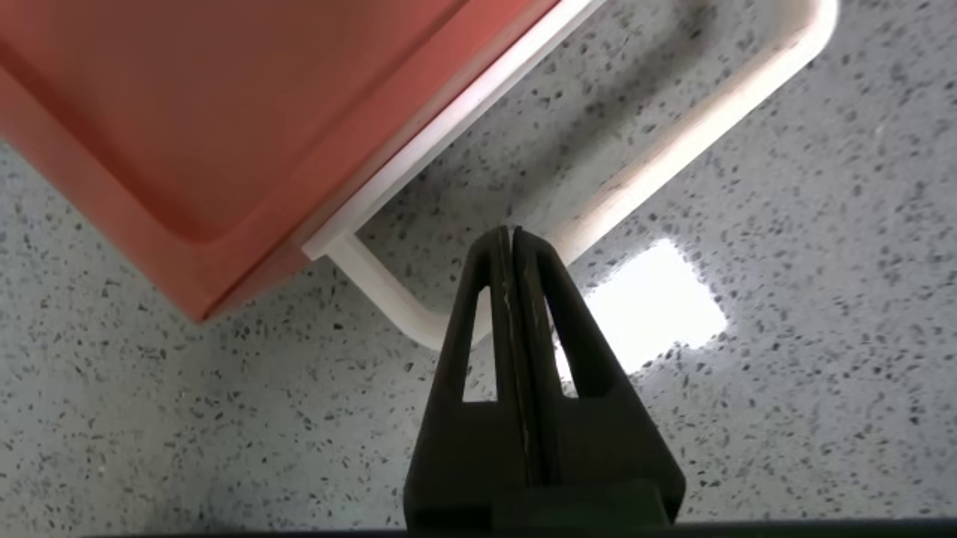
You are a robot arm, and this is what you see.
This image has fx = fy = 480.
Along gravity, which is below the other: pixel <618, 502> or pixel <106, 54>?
Pixel <106, 54>.
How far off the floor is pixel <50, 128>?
7.7 centimetres.
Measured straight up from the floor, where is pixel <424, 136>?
5.9 centimetres.
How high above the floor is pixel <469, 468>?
11.4 centimetres.
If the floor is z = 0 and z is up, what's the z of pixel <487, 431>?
10.8 centimetres.
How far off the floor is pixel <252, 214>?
7.9 centimetres.
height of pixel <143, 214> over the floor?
7.9 centimetres.
